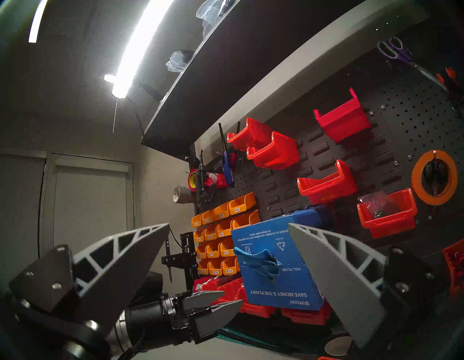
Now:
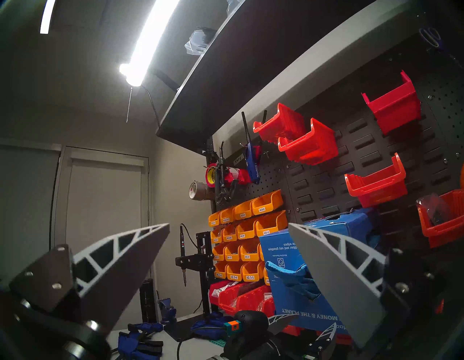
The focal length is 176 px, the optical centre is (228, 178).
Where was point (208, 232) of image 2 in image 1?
[191, 232]
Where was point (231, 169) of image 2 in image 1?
[210, 174]
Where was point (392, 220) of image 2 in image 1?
[346, 215]
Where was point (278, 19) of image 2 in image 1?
[248, 41]
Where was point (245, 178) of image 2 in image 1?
[223, 182]
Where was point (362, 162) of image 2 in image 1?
[319, 166]
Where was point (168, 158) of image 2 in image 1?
[151, 164]
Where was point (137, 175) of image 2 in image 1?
[122, 181]
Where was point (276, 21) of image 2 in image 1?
[246, 43]
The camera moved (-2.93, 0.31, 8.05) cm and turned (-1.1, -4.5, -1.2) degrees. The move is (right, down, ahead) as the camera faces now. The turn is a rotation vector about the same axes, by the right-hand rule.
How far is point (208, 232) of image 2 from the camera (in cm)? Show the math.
In image 1: (191, 232)
Lens distortion: small
Corrected for the turn = (191, 232) rotated by (1.1, 4.5, 1.2) degrees = (204, 227)
Shift in y = 227 - 232 = -5 px, too small to triangulate
Depth ≈ 75.0 cm
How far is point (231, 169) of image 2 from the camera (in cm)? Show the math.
In image 1: (210, 174)
Lens distortion: small
Corrected for the turn = (210, 174) rotated by (1.1, 4.5, 1.2) degrees = (224, 170)
Shift in x = 224 - 231 = -7 px, too small to triangulate
Depth ≈ 72.6 cm
